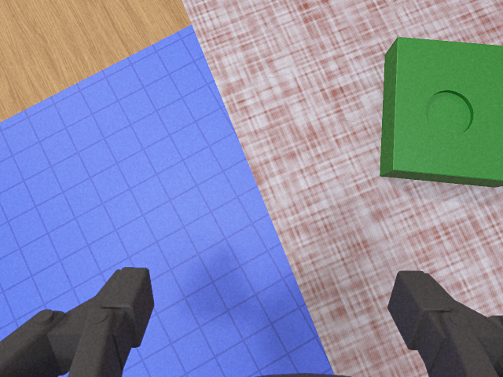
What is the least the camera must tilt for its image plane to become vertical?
Roughly 81°
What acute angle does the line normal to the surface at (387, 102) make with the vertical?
Roughly 90°
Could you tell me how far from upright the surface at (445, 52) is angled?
Roughly 90°
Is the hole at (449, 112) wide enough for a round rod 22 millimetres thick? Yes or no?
Yes
